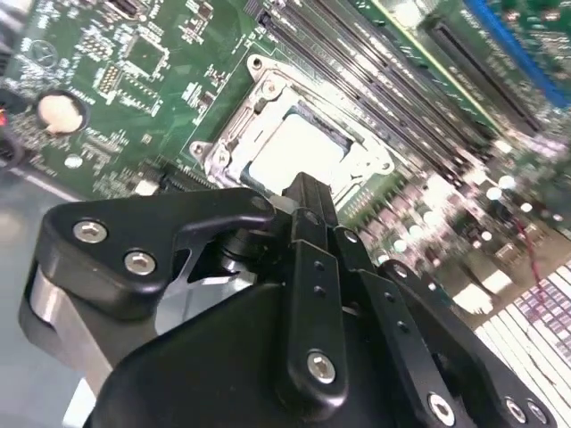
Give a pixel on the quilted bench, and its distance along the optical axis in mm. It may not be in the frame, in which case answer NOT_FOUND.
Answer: NOT_FOUND
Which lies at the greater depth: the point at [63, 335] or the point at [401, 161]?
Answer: The point at [401, 161] is further away.
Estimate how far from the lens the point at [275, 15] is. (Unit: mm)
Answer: 166 mm, roughly.
